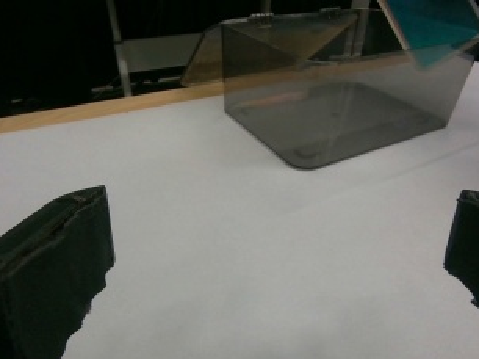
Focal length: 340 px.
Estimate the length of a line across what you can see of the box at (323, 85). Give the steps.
Physical size ≈ 26.2 cm
Opposite edges: (224, 99), (471, 65)
Apparent size = sqrt((471 - 224)^2 + (99 - 65)^2) = 249 px
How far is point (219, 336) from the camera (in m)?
0.184
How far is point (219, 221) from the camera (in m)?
0.257
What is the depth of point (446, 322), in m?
0.194
